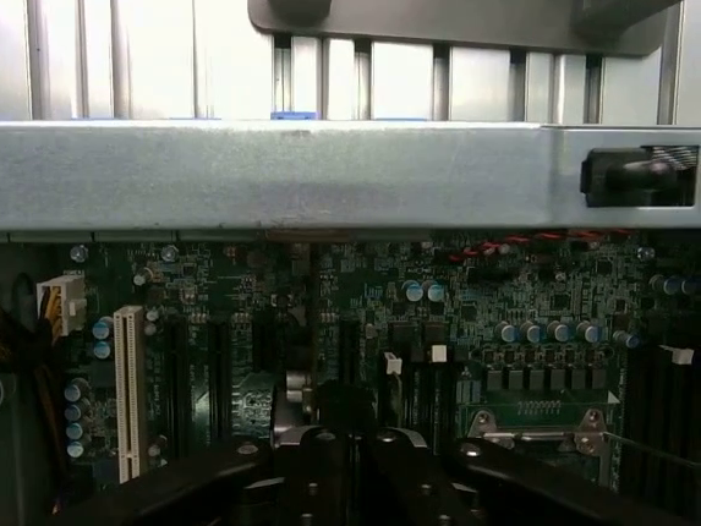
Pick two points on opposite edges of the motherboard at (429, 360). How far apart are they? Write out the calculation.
Actual span ≈ 27.2 cm
Opposite edges: (66, 362), (627, 359)
Span in the image = √((627 - 66)² + (362 - 359)²) = 561 px
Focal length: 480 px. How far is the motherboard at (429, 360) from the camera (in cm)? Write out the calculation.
Distance = focal length × actual span / span in the image = 480 × 27.2 / 561 = 23.3 cm
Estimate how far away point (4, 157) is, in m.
0.072
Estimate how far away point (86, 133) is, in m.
0.072
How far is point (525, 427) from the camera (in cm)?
23.6
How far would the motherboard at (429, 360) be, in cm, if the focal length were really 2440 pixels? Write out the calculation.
Distance = focal length × actual span / span in the image = 2440 × 27.2 / 561 = 118.3 cm
